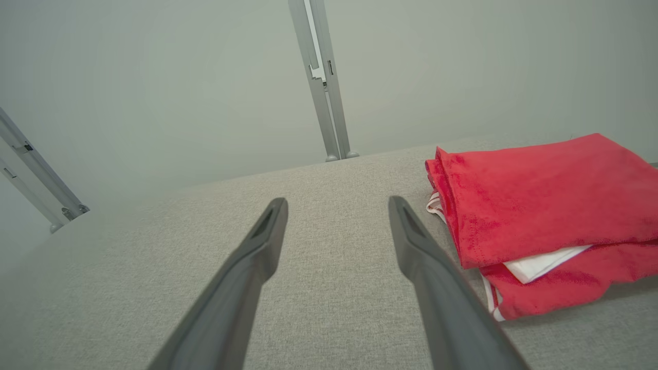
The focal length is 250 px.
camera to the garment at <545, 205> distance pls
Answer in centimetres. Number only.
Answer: 21.1
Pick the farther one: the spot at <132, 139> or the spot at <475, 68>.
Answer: spot at <132, 139>
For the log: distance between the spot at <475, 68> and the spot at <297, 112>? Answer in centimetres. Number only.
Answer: 47.6
